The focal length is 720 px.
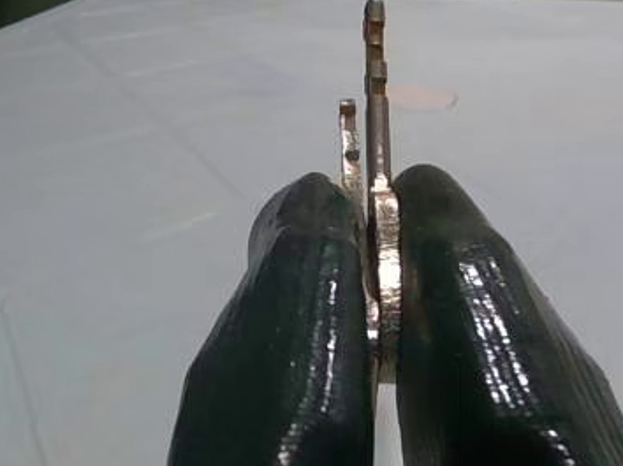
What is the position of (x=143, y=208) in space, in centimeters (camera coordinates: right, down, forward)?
(-7.4, -1.1, 31.3)

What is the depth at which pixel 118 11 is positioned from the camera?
70.8cm

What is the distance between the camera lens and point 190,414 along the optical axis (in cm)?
6.4

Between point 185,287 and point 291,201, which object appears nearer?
point 291,201

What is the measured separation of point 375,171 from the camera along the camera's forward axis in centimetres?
9.7

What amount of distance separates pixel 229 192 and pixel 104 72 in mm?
228

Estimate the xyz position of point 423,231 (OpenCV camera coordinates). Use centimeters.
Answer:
(1.2, 0.0, 8.0)

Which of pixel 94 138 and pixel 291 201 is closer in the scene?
pixel 291 201

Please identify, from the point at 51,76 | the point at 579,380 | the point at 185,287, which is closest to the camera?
the point at 579,380

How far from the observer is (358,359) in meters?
0.07

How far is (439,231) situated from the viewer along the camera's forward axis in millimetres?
78

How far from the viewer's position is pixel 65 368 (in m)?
0.22

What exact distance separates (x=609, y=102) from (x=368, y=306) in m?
0.42

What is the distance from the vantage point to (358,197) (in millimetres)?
98

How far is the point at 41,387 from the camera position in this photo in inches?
8.27

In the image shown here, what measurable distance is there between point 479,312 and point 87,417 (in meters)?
0.16

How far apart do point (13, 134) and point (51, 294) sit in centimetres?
17.7

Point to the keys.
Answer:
(370, 85)
